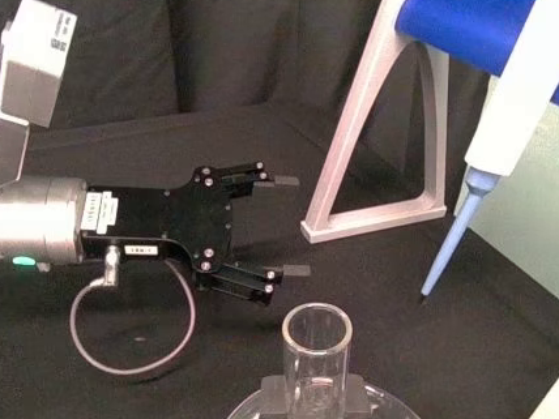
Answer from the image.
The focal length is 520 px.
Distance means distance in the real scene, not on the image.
The distance separating the spot at column 395, row 371 and the spot at column 436, row 270 is roughly 3.7 inches.
Of the spot at column 395, row 371 and the spot at column 425, row 219, nearest the camera position is the spot at column 395, row 371.
The actual distance between the spot at column 59, row 329 and the spot at column 425, row 219 is close to 15.0 inches.
From the lens, the spot at column 311, row 377 is about 5.5 inches away.
The distance from the camera to the spot at column 436, row 270 is 13.9 inches.
From where the picture was taken, the spot at column 538, row 310 is about 18.0 inches away.
The distance of the spot at column 538, row 310 from the spot at column 506, row 158 is about 8.7 inches.
